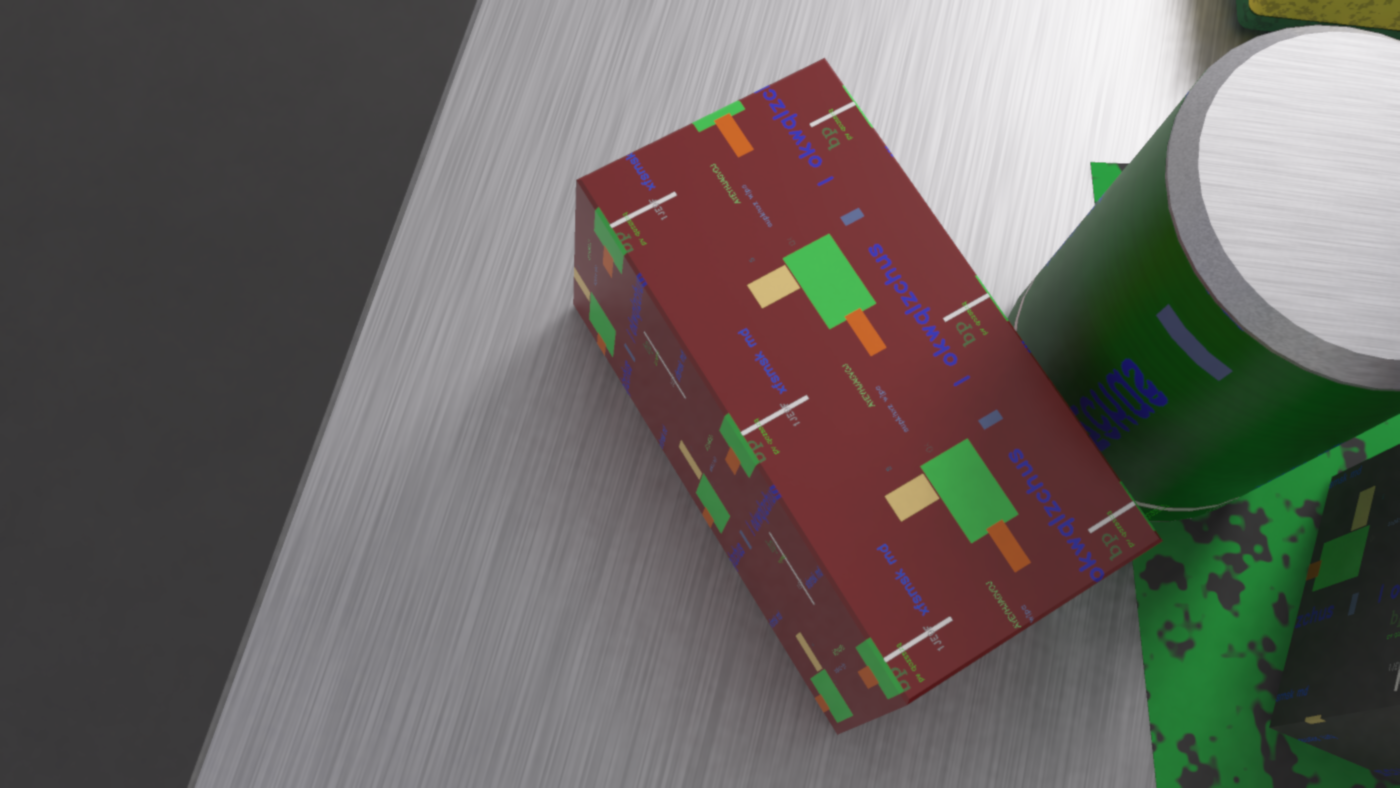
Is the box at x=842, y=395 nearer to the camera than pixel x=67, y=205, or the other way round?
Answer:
box at x=842, y=395
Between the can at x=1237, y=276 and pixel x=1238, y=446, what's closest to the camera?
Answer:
can at x=1237, y=276
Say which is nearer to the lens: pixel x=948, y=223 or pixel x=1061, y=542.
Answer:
pixel x=1061, y=542
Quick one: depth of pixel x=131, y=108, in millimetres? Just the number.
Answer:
1193
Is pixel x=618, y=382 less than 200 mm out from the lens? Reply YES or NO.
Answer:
NO
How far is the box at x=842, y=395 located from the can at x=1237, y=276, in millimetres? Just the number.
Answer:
76
